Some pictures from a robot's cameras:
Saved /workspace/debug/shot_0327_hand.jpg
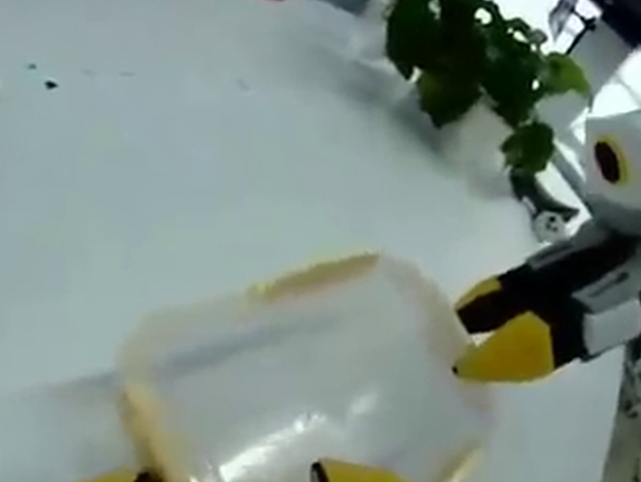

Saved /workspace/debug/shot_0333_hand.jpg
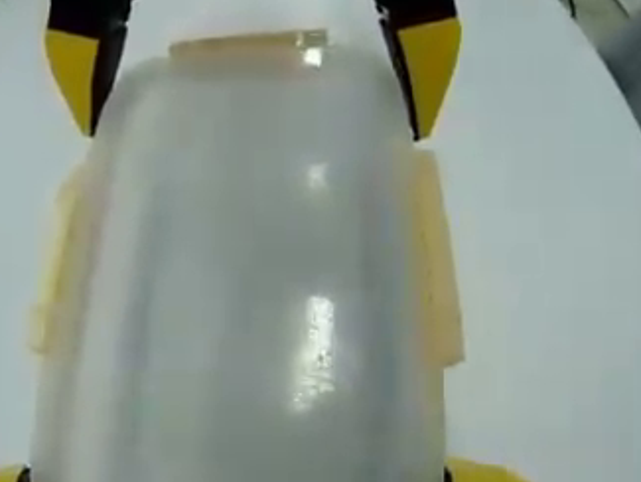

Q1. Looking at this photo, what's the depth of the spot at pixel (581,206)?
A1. Maybe 20.4 centimeters.

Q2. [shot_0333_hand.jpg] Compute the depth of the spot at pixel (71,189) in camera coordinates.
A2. Approximately 20.2 centimeters.

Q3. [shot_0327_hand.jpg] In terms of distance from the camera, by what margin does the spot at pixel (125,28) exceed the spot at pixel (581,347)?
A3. 22.4 centimeters, approximately.

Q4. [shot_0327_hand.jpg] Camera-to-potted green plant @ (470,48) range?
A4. Estimated at 52.7 centimeters.

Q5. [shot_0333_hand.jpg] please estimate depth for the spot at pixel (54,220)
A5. Around 19.3 centimeters.

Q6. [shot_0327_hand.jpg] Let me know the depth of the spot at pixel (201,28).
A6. About 49.5 centimeters from the camera.

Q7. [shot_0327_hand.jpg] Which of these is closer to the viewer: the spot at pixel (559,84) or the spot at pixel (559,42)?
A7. It's the spot at pixel (559,84).

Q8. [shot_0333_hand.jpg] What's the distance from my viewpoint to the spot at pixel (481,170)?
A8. It's about 21.0 centimeters away.

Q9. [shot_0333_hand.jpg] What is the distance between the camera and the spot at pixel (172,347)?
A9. 13.7 centimeters from the camera.

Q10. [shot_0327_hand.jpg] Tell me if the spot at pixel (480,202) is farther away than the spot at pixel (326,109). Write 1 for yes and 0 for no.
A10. 1

